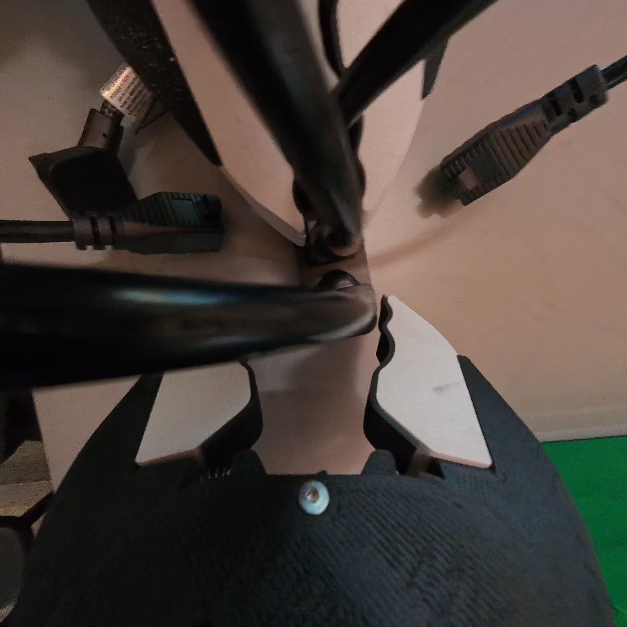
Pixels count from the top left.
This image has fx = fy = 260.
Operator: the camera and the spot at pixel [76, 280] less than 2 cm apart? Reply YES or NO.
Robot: NO.
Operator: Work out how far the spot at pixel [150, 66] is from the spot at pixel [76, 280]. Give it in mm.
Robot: About 71 mm, straight-line.
